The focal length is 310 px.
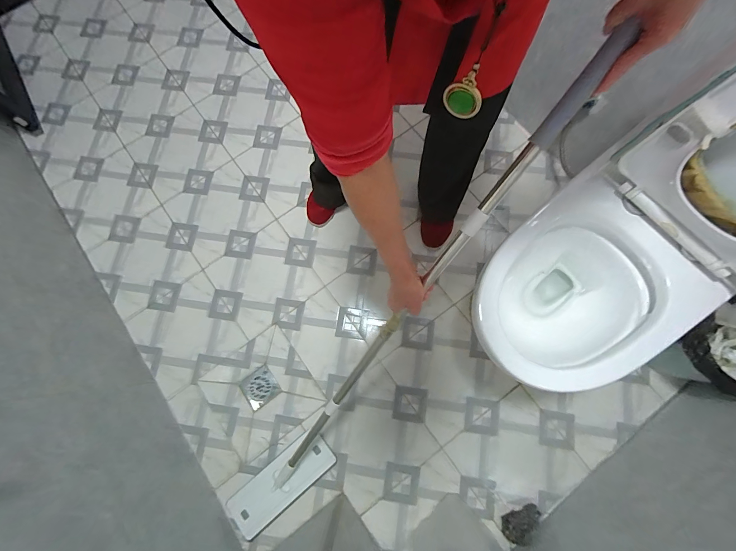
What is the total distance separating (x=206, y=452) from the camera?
914 mm

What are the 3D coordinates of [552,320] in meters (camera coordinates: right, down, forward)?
(0.481, 0.119, 0.816)

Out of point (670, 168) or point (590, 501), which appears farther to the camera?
point (590, 501)

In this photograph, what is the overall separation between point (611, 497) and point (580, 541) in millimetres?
143

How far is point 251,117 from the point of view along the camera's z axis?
3.946ft

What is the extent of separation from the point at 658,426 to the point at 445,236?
0.79m

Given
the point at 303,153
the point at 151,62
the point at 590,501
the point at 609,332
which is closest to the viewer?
the point at 609,332

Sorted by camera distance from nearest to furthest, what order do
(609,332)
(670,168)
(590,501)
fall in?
1. (670,168)
2. (609,332)
3. (590,501)

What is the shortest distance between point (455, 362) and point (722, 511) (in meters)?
0.59

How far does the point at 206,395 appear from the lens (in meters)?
0.95

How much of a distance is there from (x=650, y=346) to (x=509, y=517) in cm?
60.8

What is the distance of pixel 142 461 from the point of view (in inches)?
30.07

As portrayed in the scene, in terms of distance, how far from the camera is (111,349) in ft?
3.07

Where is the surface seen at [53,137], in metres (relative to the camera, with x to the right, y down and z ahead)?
(-1.190, -0.523, 1.181)

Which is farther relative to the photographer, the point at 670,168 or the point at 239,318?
the point at 239,318

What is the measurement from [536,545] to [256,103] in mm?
1668

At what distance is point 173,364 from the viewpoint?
0.97 m

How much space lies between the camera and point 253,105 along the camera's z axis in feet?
3.99

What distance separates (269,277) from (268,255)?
0.08 meters

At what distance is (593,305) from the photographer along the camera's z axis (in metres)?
0.75

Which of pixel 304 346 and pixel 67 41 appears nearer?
pixel 304 346

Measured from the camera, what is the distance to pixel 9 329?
694mm

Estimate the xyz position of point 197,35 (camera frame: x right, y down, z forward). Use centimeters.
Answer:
(-71.6, -100.8, 131.0)
